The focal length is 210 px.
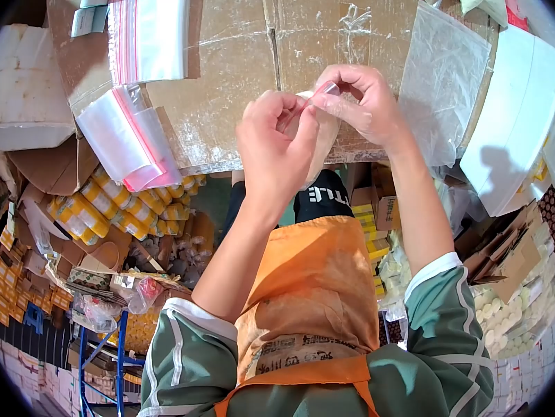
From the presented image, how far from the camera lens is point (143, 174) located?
15.73 inches

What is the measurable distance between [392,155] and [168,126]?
1.249 ft

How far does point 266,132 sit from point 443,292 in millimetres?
311

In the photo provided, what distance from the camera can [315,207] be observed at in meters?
0.539

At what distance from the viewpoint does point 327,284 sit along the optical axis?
41.4cm

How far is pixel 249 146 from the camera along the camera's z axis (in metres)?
0.193

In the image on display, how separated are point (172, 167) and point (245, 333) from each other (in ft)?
1.295

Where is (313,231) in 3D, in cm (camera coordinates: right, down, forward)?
(8.0, 5.2, 47.1)

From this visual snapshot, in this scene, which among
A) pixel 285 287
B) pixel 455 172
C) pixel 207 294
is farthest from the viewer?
pixel 455 172

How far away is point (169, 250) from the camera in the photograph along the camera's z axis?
108.3 centimetres

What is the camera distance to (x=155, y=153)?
1.212 feet

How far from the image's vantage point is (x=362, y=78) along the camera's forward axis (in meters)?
0.176

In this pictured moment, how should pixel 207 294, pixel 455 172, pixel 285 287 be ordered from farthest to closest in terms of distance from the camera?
pixel 455 172 > pixel 285 287 > pixel 207 294

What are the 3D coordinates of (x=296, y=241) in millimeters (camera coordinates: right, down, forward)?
(41, 73, 466)

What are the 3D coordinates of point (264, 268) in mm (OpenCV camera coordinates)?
(-28, 130, 454)

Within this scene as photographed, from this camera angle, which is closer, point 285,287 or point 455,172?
point 285,287

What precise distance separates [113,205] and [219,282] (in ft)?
2.585

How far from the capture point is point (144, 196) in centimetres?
89.7

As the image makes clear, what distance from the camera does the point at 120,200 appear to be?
0.731 meters

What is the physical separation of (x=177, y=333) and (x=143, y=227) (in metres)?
0.891

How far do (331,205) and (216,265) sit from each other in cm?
35.1

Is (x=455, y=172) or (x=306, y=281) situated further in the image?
(x=455, y=172)
